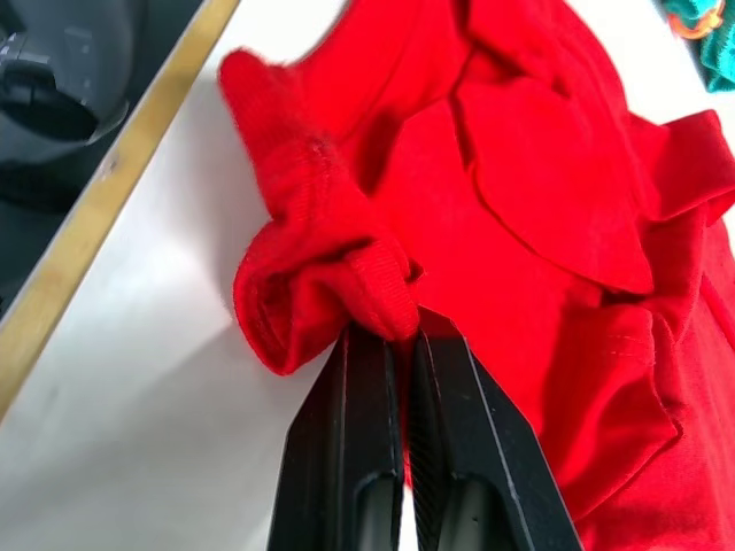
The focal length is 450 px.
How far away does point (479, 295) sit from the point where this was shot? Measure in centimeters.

13.3 cm.

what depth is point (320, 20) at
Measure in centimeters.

13.0 cm.

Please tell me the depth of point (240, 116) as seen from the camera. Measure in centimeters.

7.7 cm.

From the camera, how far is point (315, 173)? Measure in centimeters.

7.2 cm.

